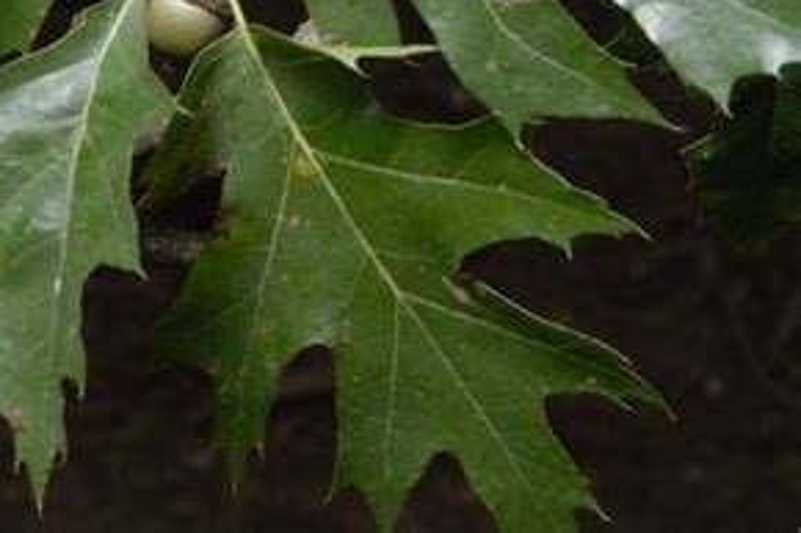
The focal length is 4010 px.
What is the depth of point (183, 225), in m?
0.765
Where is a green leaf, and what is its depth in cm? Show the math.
Position in the image: (51, 216)
Edge pixels: (34, 487), (106, 1)
Apparent size = √((106 - 34)² + (487 - 1)²) = 491 px
Actual size ≈ 8.7 cm
Distance from the camera = focal length · actual size / apparent size = 4010 · 8.7 / 491 = 71.1 cm
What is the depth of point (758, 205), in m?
0.812
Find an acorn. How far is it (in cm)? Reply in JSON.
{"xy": [183, 12], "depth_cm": 75.2}
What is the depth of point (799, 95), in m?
0.800
